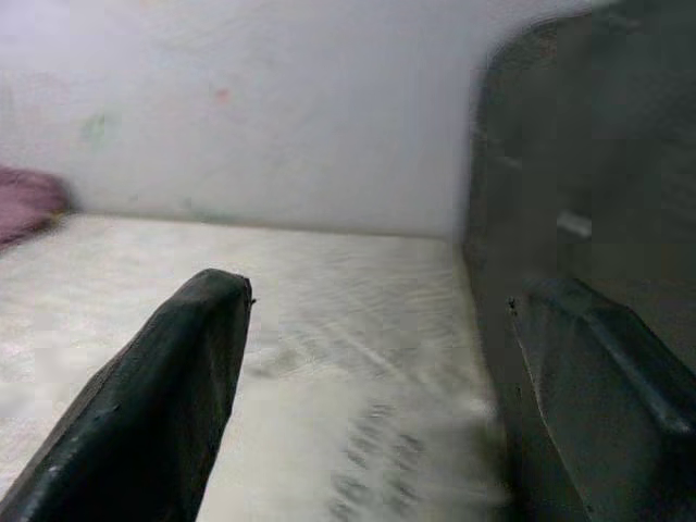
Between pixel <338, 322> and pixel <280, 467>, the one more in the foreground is pixel <280, 467>.
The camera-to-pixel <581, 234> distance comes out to 385 mm.
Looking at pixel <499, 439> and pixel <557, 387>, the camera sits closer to pixel <557, 387>.
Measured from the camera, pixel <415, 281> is 1016 mm away.
